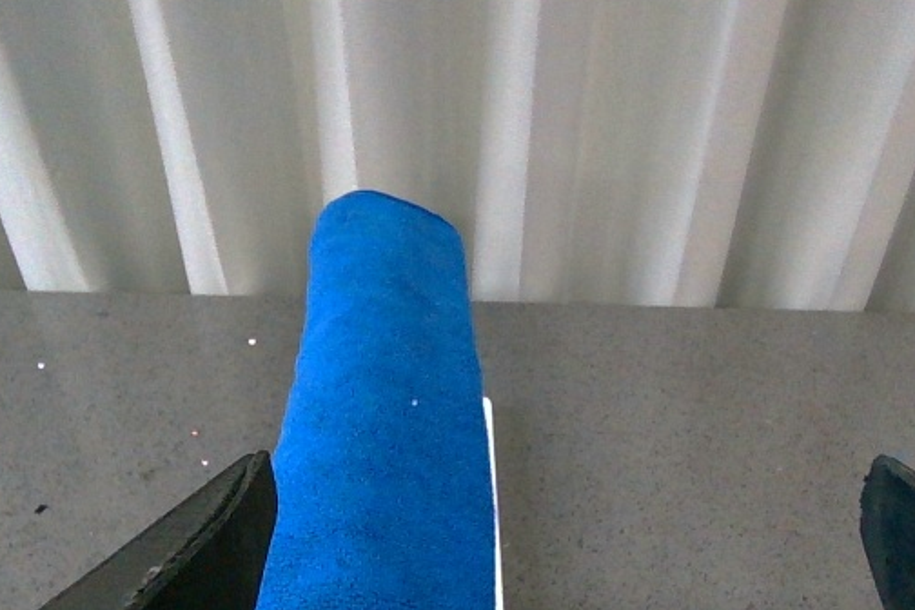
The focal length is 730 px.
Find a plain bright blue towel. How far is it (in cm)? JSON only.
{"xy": [380, 565], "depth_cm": 27.6}
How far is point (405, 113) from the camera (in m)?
0.631
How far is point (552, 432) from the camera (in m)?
0.553
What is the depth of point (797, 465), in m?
0.533
